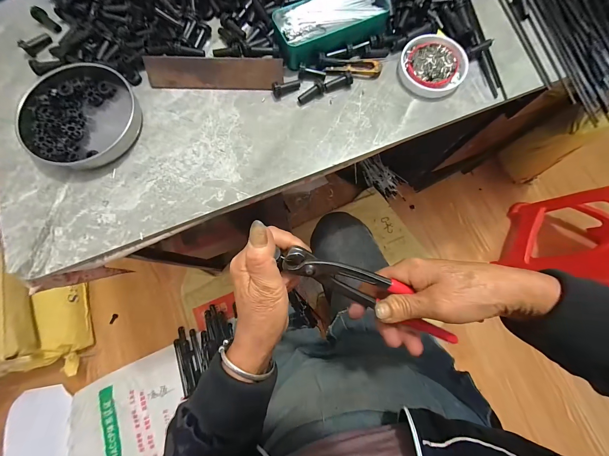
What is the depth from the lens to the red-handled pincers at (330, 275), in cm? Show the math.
Opposite edges: (276, 257), (456, 335)
Actual size across the line of sight ≈ 19.1 cm
Apparent size = √((456 − 276)² + (335 − 257)²) = 196 px
Focal length ≈ 260 px
Depth = focal length × actual size / apparent size = 260 × 19.1 / 196 = 25.3 cm
